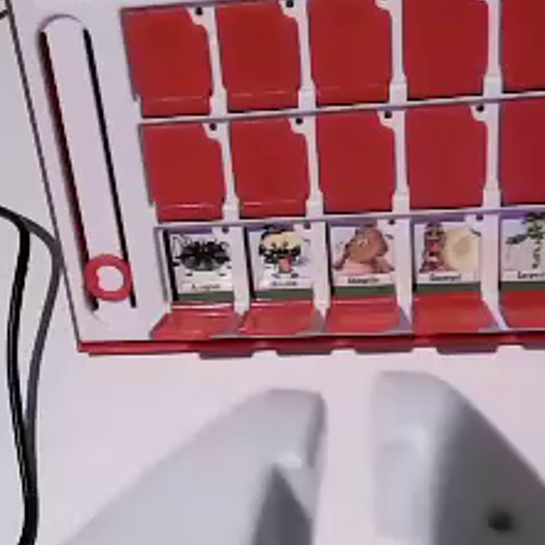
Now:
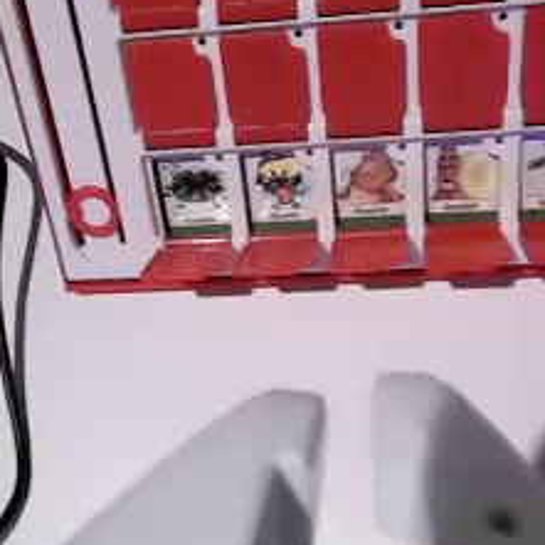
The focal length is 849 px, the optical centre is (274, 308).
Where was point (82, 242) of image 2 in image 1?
[96, 306]
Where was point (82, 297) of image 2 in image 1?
[94, 357]
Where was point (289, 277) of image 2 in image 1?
[287, 340]
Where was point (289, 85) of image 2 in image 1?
[290, 166]
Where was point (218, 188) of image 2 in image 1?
[223, 258]
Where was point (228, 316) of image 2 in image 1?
[229, 377]
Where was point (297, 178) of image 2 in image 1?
[295, 250]
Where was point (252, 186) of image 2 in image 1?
[255, 256]
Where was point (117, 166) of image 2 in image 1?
[131, 237]
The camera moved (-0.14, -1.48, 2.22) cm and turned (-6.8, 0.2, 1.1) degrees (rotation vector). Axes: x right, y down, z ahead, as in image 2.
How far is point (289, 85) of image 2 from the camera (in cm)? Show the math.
Match in image 1: (290, 166)
Lens distortion: small
Without the rotation = (290, 166) rotated by (6.8, -0.2, -1.1) degrees = (284, 60)
Shift in y = 60 − 85 = -25 px
Pixels from centre = 60 − 308 = -248 px
Depth = (focal length × move down − pixels from centre × move ahead) ÷ shift = (849 × (-1.48) − (-248) × 2.22) ÷ (-25) = (-1256.52 − (-550.56)) ÷ (-25) = -705.96 ÷ (-25) = 28.2 cm
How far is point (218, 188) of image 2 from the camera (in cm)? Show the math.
Match in image 1: (223, 258)
Lens distortion: small
Without the rotation = (223, 258) rotated by (6.8, -0.2, -1.1) degrees = (217, 157)
Shift in y = 157 − 188 = -31 px
Pixels from centre = 157 − 308 = -151 px
Depth = (focal length × move down − pixels from centre × move ahead) ÷ shift = (849 × (-1.48) − (-151) × 2.22) ÷ (-31) = (-1256.52 − (-335.22)) ÷ (-31) = -921.3 ÷ (-31) = 29.7 cm
